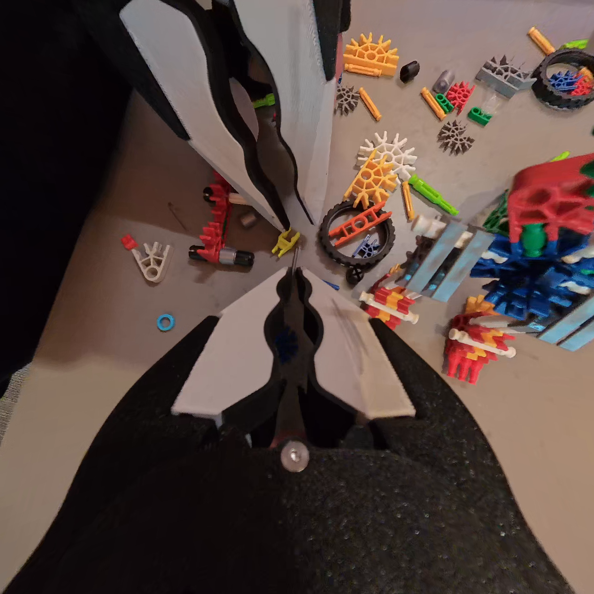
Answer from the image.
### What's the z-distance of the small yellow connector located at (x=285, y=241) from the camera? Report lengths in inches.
6.0 inches

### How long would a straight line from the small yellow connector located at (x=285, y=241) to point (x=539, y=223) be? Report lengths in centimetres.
11.2 centimetres

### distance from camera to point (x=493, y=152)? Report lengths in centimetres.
16.7 centimetres

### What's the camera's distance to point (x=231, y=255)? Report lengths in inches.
5.8 inches

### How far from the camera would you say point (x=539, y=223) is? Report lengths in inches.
2.7 inches

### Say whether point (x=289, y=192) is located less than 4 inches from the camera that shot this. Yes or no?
no

